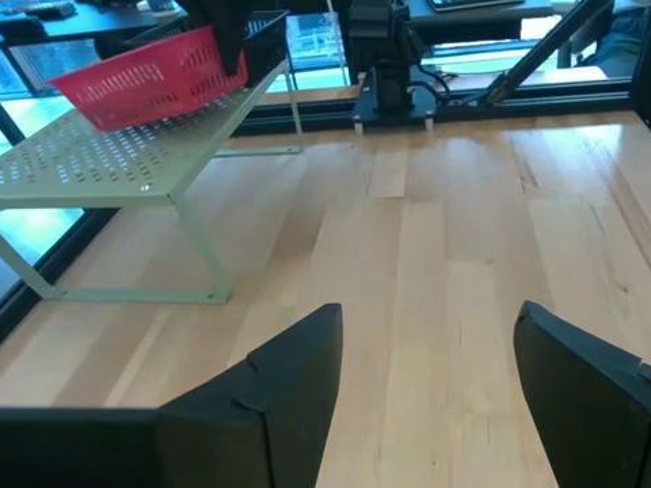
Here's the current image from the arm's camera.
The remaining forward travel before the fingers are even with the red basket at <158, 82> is 30.0 cm.
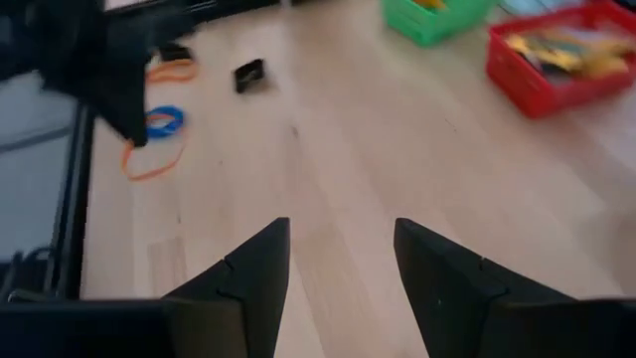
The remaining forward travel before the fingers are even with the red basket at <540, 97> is 23.5 cm.
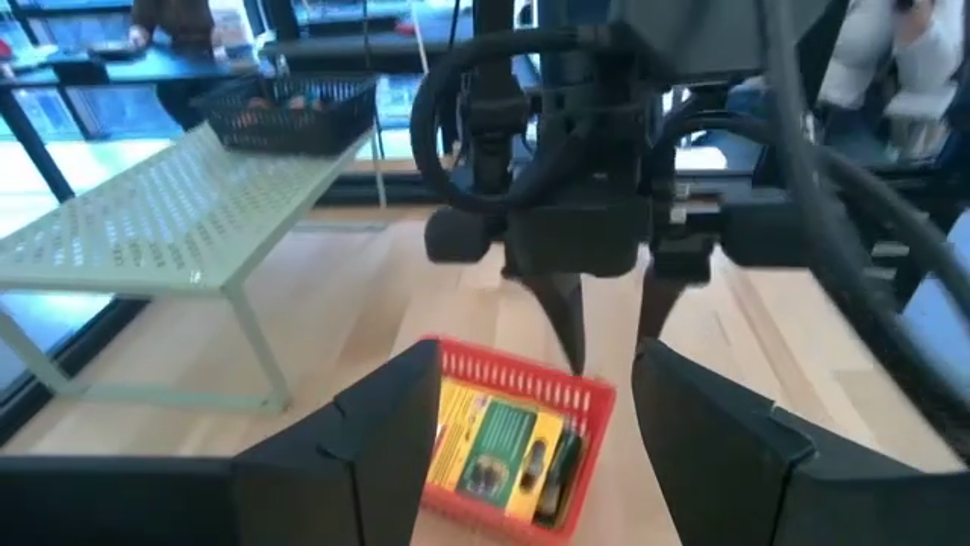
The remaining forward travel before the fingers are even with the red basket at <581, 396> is 19.9 cm.
